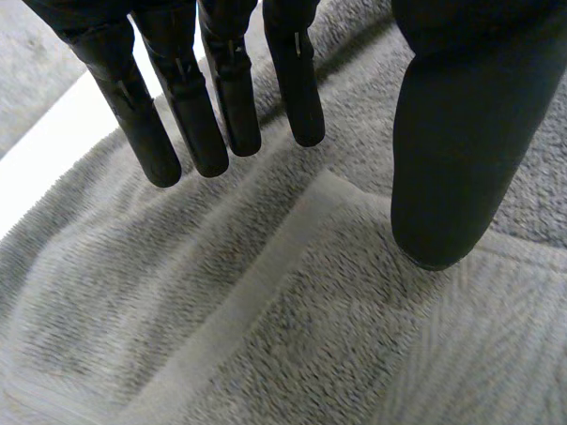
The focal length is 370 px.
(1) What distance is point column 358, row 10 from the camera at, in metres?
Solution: 0.195 m
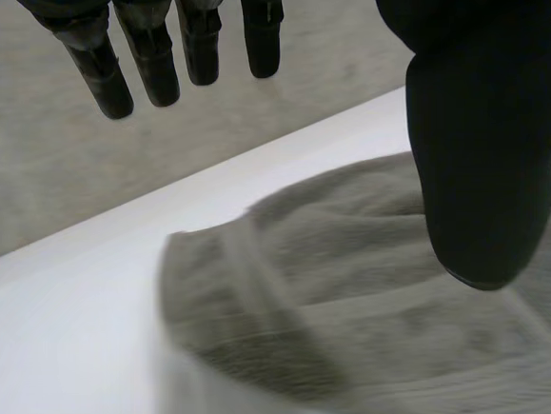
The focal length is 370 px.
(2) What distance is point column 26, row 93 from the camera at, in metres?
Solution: 0.573 m
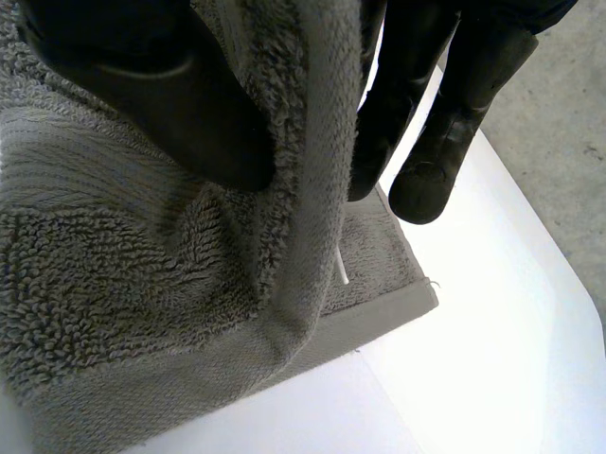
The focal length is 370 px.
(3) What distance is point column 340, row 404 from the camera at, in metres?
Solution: 0.169 m
